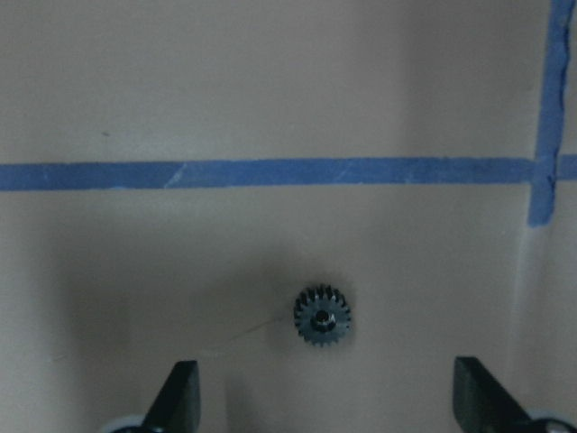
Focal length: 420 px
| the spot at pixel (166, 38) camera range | 14.6cm |
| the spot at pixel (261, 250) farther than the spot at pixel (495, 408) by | 5.0cm |
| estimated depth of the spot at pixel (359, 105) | 15.2cm |
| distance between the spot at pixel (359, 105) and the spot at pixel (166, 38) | 7.2cm |
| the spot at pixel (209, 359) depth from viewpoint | 17.2cm |
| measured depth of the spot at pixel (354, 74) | 15.0cm |
